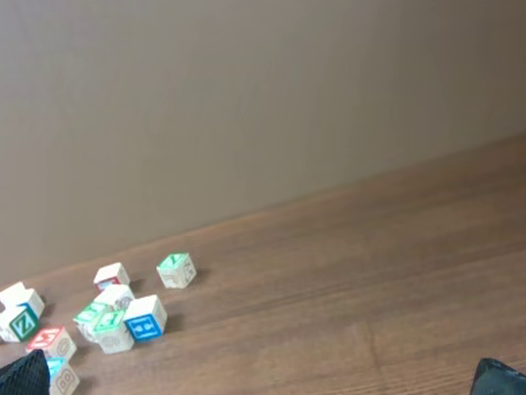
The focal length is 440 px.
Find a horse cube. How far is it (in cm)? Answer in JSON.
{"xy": [176, 268], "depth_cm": 49.7}
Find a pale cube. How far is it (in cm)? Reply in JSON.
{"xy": [53, 340], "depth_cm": 43.3}
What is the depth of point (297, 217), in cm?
57.9
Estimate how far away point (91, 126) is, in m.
0.575
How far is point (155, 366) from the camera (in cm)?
39.9
